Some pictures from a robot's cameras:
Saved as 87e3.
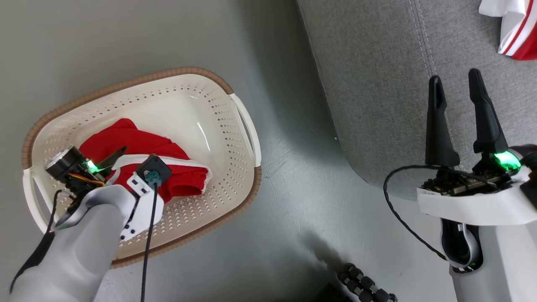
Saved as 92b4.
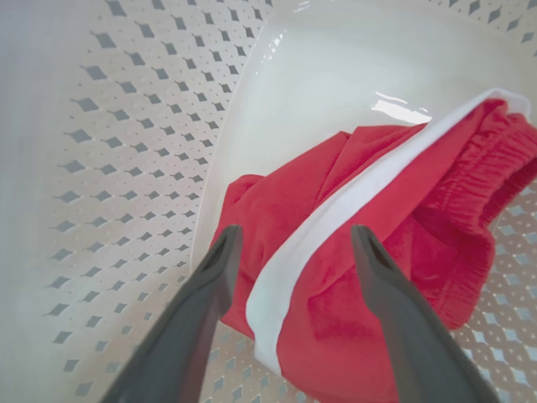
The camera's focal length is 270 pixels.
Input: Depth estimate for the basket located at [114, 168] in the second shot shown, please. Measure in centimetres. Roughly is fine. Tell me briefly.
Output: Close to 17cm.
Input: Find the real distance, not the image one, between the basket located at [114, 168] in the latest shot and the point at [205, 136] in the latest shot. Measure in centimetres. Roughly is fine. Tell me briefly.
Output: Best guess: 8cm.
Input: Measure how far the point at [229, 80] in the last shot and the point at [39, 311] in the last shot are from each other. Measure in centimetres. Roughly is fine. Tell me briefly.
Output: Just about 19cm.
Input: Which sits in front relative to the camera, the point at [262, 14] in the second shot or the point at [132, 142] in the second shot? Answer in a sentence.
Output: Pretty sure it's the point at [132, 142] in the second shot.
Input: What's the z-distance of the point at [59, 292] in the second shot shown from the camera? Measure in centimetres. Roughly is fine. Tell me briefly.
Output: 15cm.
